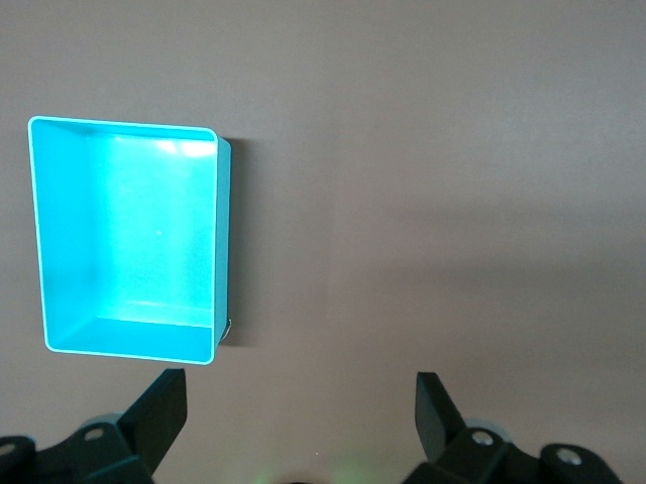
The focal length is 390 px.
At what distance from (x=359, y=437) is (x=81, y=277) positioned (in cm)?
52.7

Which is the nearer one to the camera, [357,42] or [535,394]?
[357,42]

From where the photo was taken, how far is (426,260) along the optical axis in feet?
2.014

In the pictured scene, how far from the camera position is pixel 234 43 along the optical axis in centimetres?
55.6

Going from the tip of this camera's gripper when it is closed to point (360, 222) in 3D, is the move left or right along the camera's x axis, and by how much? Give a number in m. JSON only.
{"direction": "right", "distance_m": 0.064}

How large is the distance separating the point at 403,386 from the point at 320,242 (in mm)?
284

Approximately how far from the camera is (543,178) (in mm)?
585

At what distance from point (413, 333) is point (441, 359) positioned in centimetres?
6.7

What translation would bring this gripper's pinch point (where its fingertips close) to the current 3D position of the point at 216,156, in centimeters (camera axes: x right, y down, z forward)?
(-12.6, -17.4, 32.1)

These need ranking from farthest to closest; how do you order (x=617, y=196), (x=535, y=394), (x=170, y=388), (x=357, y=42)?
(x=535, y=394), (x=617, y=196), (x=357, y=42), (x=170, y=388)

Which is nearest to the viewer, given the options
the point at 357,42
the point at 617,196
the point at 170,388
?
the point at 170,388

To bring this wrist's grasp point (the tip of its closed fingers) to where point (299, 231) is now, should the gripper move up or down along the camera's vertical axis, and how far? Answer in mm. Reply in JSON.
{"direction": "up", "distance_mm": 85}

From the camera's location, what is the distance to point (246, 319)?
2.096 feet

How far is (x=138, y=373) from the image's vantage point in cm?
66.2

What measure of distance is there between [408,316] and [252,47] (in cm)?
46.9

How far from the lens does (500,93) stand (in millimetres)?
562

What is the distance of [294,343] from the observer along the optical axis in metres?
0.646

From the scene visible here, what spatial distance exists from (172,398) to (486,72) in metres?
0.591

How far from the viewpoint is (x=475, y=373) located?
0.651 metres

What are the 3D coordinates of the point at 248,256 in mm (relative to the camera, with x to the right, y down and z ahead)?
(-122, 16, 618)

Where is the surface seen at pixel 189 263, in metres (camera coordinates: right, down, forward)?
(-0.218, 0.028, 0.621)

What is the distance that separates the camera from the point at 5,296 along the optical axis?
0.639 m

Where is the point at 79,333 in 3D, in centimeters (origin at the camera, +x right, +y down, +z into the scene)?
(-37.7, 13.3, 59.2)

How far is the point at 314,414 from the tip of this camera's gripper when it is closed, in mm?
557

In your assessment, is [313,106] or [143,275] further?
[143,275]

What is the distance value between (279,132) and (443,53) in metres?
0.261

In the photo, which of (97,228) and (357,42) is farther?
(97,228)
